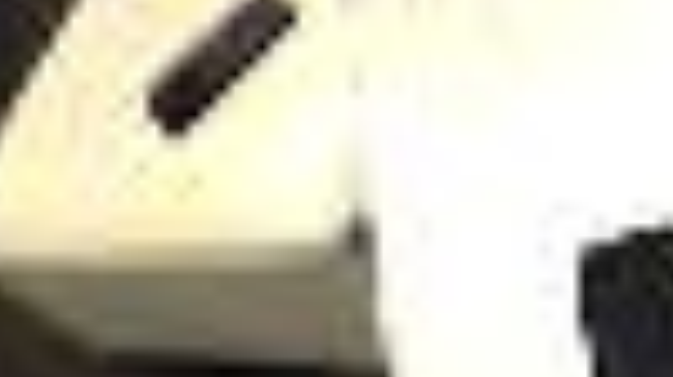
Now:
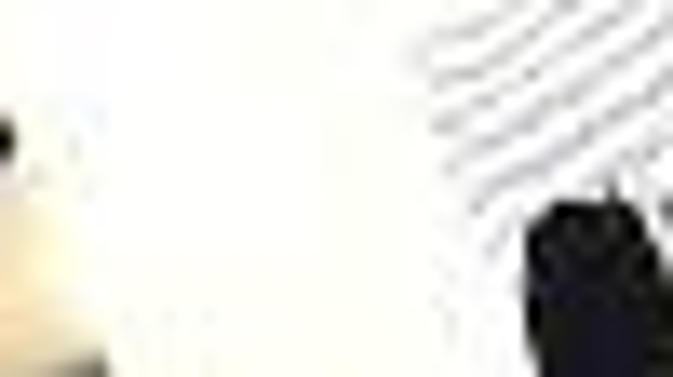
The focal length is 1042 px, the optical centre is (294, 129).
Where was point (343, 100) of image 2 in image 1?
out of view
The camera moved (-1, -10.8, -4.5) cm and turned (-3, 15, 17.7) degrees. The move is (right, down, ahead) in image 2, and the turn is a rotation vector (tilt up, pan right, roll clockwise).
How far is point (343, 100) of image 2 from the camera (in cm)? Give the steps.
Match in image 1: out of view, so can't triangulate
Depth ≈ 29.5 cm
